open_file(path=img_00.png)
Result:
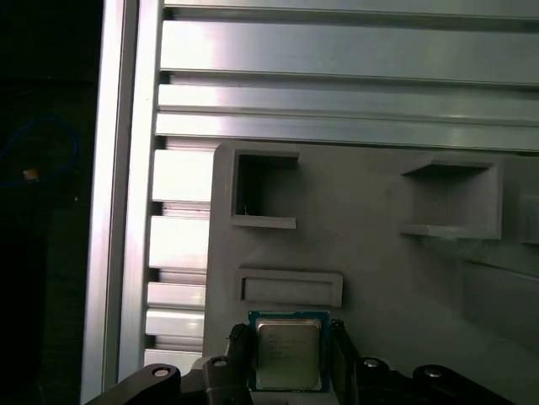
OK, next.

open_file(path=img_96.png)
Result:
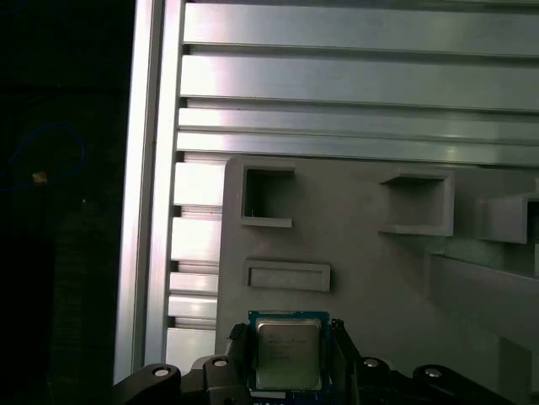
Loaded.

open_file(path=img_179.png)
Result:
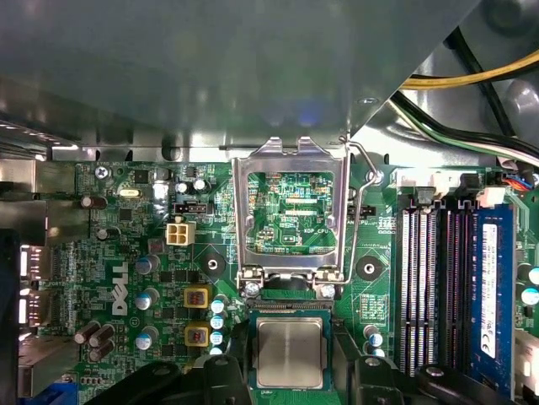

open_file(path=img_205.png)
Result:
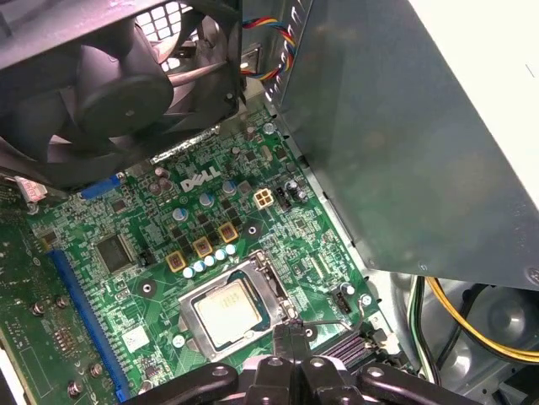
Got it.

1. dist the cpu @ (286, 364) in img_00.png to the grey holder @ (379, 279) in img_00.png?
It's about 7.4 cm.
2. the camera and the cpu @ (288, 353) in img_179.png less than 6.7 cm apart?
No.
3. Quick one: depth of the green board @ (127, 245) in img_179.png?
16.4 cm, roughly.
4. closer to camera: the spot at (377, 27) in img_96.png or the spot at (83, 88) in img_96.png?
The closer one is the spot at (377, 27) in img_96.png.
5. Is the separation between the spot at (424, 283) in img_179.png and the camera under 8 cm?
No.
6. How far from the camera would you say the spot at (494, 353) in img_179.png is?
Roughly 13.1 cm from the viewpoint.
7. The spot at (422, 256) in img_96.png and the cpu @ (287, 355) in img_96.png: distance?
Close to 13.2 cm.
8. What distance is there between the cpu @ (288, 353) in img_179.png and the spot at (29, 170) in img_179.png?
Just about 13.7 cm.
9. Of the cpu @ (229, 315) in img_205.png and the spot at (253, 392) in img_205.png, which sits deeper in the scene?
The more distant is the cpu @ (229, 315) in img_205.png.
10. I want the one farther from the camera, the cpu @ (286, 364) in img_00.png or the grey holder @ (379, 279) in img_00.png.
The grey holder is deeper.
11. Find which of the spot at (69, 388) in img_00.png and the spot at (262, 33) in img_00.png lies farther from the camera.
I'd go with the spot at (69, 388) in img_00.png.
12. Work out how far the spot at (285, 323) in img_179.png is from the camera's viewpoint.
Looks like 15.2 cm.
